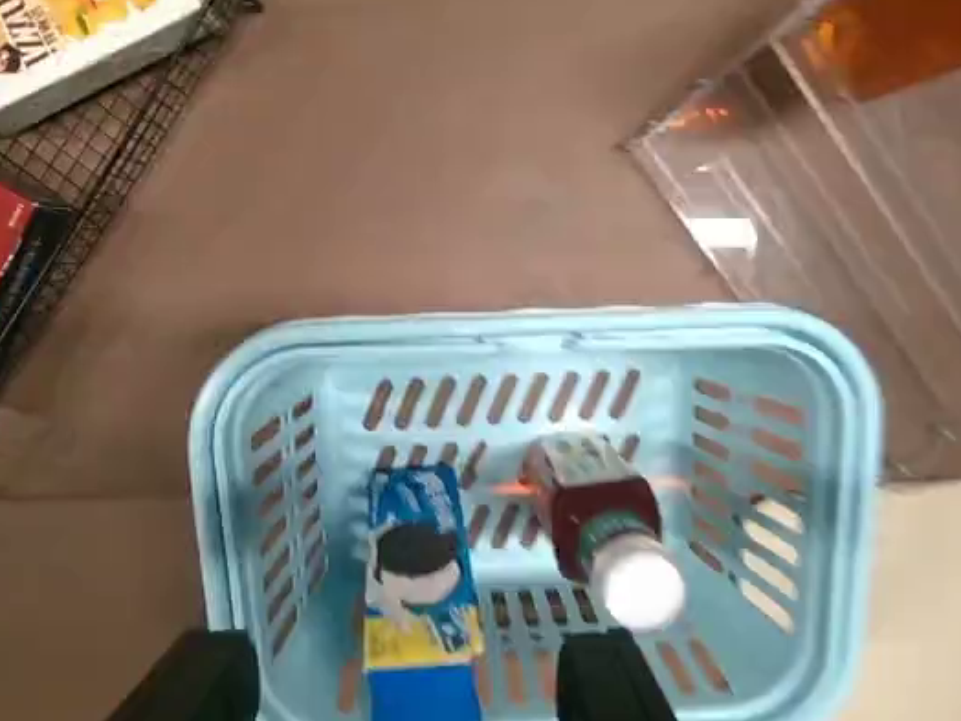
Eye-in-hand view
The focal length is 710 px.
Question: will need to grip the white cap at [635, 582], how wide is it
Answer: Somewhere near 0.036 metres.

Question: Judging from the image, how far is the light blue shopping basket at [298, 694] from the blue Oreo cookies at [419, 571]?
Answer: Looks like 0.092 metres.

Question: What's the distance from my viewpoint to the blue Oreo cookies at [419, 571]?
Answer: Estimated at 0.396 metres.

